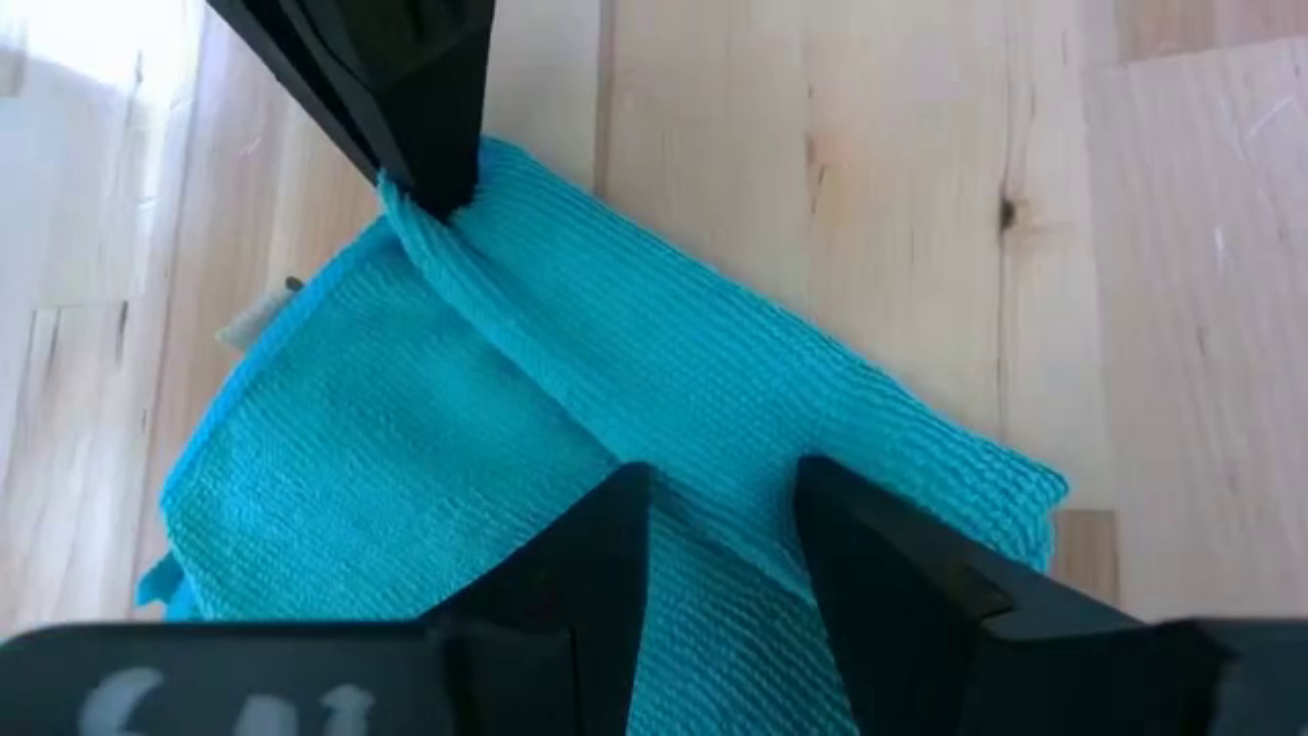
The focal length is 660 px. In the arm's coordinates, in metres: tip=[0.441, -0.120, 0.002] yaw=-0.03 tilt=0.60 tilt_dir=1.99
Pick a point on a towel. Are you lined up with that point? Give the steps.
Towel: pixel (720, 501)
Where the gripper would land, going straight down: (720, 490)
Gap right in the picture ≈ 0.000 m
Gap up in the picture ≈ -0.002 m
Picture right, in the arm's axes = (cos(yaw), sin(yaw)) = (cos(-0.03), sin(-0.03)) = (1.000, -0.030)
Picture up, in the arm's axes = (-sin(yaw), cos(yaw)) = (0.030, 1.000)
Move = gap right × picture right + gap up × picture up = 0.000 × (1.000, -0.030) + (-0.002) × (0.030, 1.000) = (0.000, -0.002) m
Goal = tip + move = (0.441, -0.120) + (0.000, -0.002) = (0.441, -0.122) m
Distance to move = √(0.000² + (-0.002)²) = 0.002 m
Lined up (within 0.02 m)? 0.002 < 0.02, so yes
